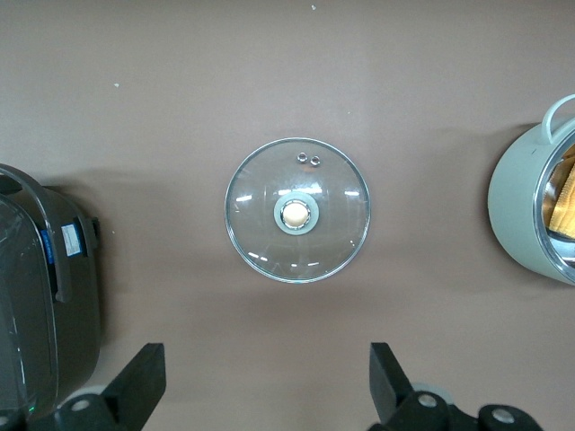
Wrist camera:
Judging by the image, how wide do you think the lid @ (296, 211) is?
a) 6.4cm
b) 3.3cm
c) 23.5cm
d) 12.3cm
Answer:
c)
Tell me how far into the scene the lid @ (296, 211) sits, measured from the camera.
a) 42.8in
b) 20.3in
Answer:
b)
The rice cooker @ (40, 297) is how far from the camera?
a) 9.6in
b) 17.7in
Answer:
b)
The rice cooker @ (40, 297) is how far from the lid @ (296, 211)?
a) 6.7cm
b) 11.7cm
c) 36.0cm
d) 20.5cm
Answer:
c)
